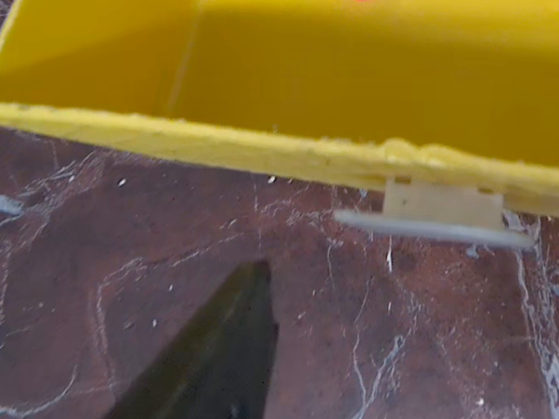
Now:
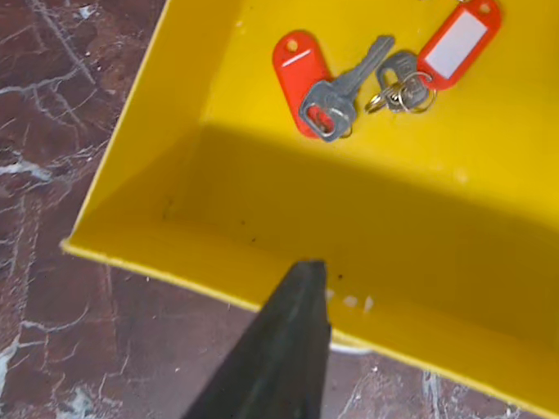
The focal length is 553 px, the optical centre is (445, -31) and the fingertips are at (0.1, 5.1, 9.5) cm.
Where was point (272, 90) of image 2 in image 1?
out of view
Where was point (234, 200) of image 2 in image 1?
[253, 103]
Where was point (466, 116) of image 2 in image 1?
out of view
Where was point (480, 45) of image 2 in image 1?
out of view
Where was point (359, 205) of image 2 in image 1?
[446, 77]
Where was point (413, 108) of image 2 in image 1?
out of view
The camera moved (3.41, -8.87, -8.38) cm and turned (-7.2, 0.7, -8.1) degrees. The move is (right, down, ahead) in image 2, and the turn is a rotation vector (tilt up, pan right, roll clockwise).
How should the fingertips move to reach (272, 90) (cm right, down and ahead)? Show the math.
In image 1: out of view, so can't triangulate
Depth ≈ 26.2 cm
Right of the camera ≈ -8.2 cm
Down from the camera ≈ 5.3 cm
Offset = (right, down, depth) − fingertips = (-8.2, 5.3, 26.2) − (0.1, 5.1, 9.5) = (-8.3, 0.2, 16.7) cm
Between the fingers? no
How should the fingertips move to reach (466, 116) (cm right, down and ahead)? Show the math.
In image 1: out of view, so can't triangulate
Depth ≈ 25.3 cm
Right of the camera ≈ 1.0 cm
Down from the camera ≈ 6.3 cm
Offset = (right, down, depth) − fingertips = (1.0, 6.3, 25.3) − (0.1, 5.1, 9.5) = (0.9, 1.2, 15.8) cm
Between the fingers? no
